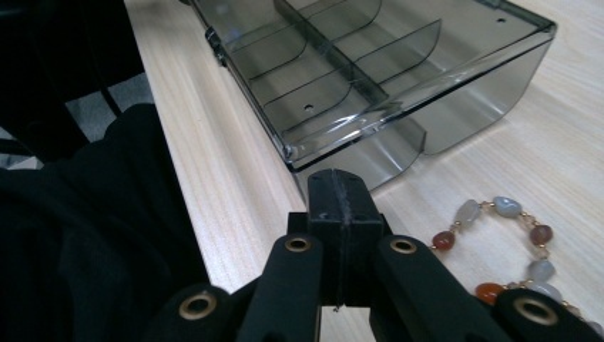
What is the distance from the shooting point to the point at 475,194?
0.14 metres

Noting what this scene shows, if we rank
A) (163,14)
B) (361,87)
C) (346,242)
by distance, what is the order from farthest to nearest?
(163,14) → (361,87) → (346,242)

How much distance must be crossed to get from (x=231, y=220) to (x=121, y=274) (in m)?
0.12

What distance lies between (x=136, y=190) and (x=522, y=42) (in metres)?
0.29

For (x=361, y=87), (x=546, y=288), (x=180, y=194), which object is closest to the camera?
(x=546, y=288)

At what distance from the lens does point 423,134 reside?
13.6cm

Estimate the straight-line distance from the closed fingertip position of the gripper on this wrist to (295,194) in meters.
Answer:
0.05

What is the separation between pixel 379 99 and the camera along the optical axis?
18.4cm

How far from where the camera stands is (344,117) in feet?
0.60

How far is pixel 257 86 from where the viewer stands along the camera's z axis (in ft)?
0.71

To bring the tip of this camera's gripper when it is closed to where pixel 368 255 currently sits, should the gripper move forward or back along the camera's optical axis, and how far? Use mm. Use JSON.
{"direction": "back", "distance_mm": 37}

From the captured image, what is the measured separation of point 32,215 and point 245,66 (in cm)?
19.2

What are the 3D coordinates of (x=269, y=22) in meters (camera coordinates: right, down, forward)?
(-0.026, -0.121, 0.251)

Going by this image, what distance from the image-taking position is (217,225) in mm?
159

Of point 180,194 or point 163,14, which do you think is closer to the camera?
point 180,194

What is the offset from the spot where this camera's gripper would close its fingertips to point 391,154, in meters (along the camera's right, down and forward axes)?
(0.031, -0.014, 0.024)

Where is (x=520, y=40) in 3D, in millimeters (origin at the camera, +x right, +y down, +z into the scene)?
(91, -54, 128)

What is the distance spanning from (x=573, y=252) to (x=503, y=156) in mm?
50

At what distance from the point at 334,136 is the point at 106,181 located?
0.26 metres

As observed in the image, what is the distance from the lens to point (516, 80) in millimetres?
138

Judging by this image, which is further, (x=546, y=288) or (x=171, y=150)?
(x=171, y=150)

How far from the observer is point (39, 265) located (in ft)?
0.68

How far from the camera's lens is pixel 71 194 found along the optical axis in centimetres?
26.5

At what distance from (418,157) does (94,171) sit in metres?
0.29

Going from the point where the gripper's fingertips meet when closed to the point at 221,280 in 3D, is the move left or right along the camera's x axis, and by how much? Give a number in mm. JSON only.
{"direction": "left", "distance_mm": 46}

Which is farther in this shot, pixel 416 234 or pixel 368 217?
pixel 416 234

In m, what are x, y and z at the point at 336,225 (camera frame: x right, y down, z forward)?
(0.008, 0.013, 0.074)
